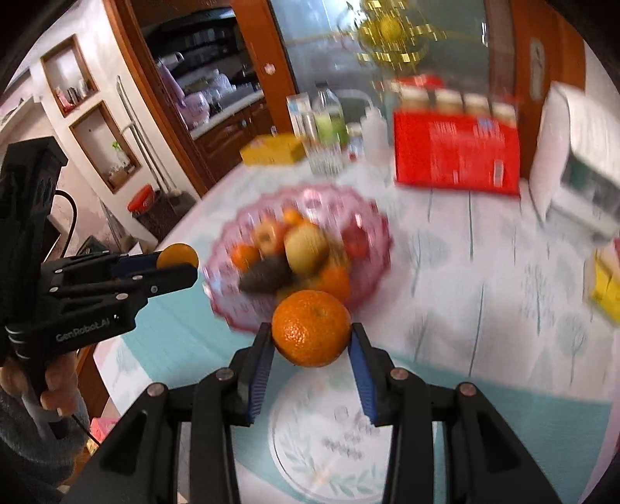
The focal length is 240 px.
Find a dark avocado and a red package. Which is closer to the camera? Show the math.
Dark avocado: at (266, 277), depth ≈ 32.0 cm
Red package: at (442, 151), depth ≈ 35.3 cm
Comparison: 32.0 < 35.3
Closer: dark avocado
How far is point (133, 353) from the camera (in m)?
0.36
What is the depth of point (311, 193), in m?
0.40
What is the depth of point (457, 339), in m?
0.26
